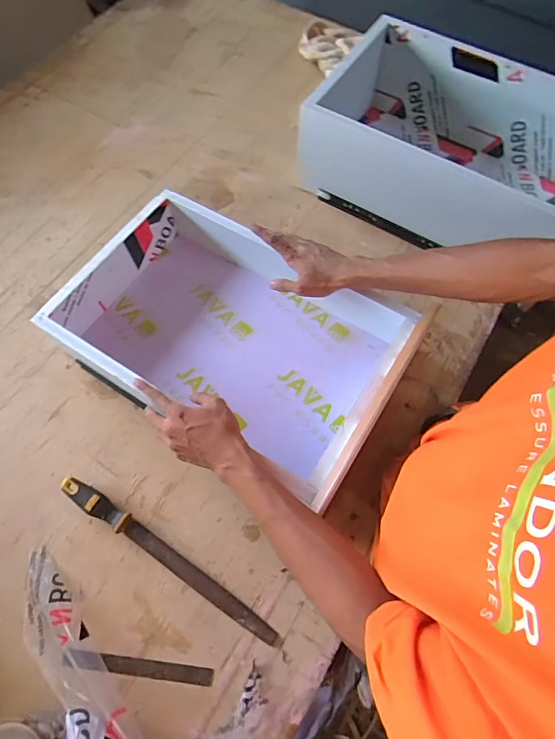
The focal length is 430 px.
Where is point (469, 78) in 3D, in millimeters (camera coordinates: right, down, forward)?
(387, -587, 861)

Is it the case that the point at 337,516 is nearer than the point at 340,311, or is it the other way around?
the point at 337,516

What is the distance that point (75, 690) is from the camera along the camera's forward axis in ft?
1.738

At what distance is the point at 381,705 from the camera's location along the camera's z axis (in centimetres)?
36.8

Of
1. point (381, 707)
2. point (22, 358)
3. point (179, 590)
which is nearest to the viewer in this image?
point (381, 707)

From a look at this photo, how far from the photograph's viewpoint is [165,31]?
119.3 centimetres

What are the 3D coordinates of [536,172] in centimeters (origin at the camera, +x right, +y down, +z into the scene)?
(56.1, -42.9, 92.9)

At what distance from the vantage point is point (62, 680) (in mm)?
535

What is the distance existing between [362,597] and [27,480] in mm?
524

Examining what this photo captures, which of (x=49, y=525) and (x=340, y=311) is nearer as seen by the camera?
(x=49, y=525)

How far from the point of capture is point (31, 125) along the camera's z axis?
1.007 metres

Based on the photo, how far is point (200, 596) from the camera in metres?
0.592

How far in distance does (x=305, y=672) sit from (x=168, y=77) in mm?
1286

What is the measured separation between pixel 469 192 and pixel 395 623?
66.9 centimetres

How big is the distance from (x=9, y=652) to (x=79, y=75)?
48.91 inches

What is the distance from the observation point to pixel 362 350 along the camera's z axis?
28.70 inches

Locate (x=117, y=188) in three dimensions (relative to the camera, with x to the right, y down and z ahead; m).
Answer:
(-0.342, -0.387, 0.917)

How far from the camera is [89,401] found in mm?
706

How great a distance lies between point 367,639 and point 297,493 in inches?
7.27

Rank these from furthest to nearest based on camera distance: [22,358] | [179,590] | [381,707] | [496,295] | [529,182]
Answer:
[529,182], [22,358], [179,590], [496,295], [381,707]

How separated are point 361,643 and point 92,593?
0.389 meters

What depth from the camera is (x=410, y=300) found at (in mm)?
667

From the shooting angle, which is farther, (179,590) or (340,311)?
(340,311)
